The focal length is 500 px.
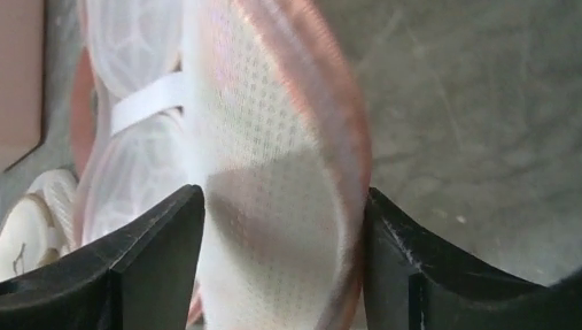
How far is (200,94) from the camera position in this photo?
0.142m

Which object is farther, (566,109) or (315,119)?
(566,109)

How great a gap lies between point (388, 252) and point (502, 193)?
9.8 centimetres

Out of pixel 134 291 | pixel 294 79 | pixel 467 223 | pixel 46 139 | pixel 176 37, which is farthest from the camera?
pixel 46 139

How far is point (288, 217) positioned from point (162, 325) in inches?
1.63

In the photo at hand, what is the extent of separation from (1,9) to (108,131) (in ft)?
0.889

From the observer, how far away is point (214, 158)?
0.144 metres

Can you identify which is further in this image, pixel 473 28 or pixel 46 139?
pixel 46 139

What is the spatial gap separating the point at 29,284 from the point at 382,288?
63 mm

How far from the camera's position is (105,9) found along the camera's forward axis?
1.259 feet

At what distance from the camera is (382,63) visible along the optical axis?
216 millimetres

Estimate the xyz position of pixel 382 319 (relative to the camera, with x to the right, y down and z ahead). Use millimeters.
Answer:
(18, 31, 102)

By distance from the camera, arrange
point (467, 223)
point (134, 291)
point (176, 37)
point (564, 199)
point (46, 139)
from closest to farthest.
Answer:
point (134, 291) < point (564, 199) < point (467, 223) < point (176, 37) < point (46, 139)

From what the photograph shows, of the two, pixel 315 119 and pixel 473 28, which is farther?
pixel 473 28

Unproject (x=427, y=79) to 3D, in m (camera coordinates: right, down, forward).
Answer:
(0.055, -0.035, 0.199)

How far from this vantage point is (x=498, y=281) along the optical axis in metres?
0.076

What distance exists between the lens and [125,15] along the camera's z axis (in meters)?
0.376

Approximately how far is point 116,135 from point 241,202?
0.255 m

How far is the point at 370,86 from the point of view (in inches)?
8.69

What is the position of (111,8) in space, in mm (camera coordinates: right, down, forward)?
(-139, -122, 381)

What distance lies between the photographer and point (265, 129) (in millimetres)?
126

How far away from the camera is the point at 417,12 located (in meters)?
0.204
